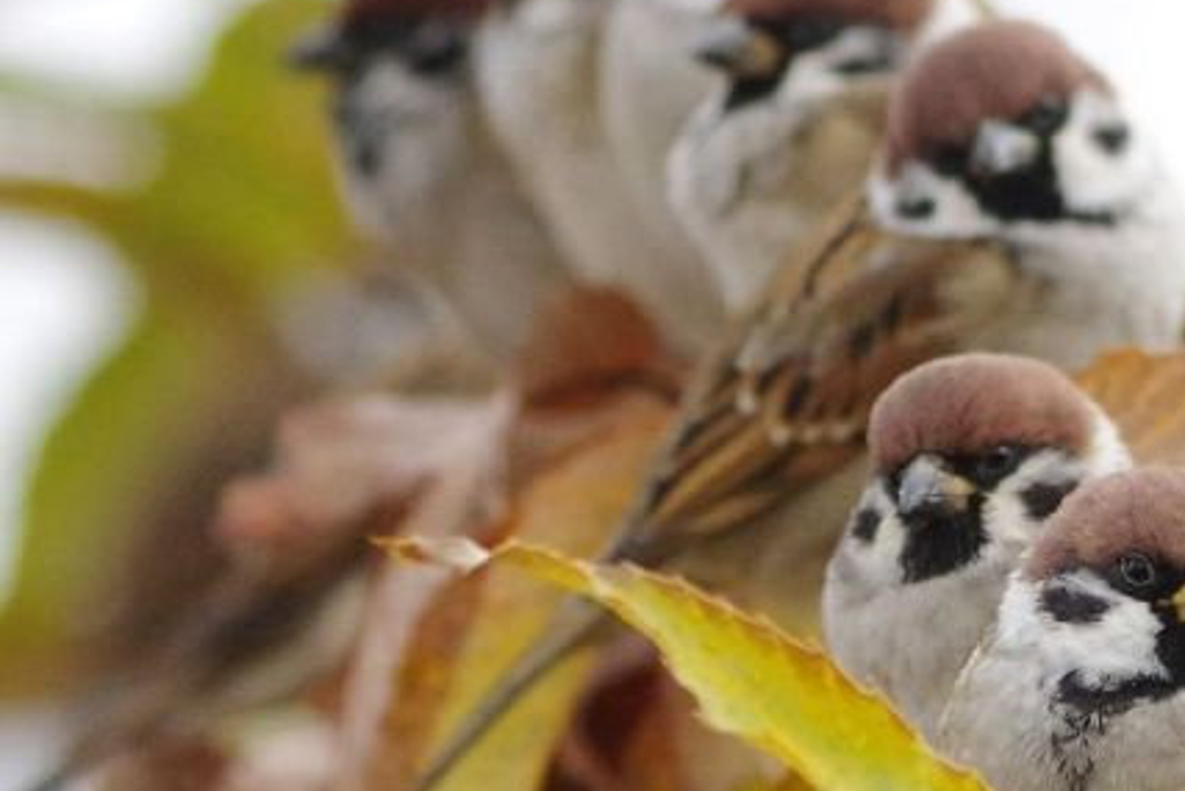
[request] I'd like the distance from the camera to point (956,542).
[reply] roughly 496mm
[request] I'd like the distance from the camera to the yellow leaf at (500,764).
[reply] roughly 534mm
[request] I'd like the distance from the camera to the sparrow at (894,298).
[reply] roughly 569mm
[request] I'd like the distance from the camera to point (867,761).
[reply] roughly 368mm
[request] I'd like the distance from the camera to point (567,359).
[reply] roughly 583mm
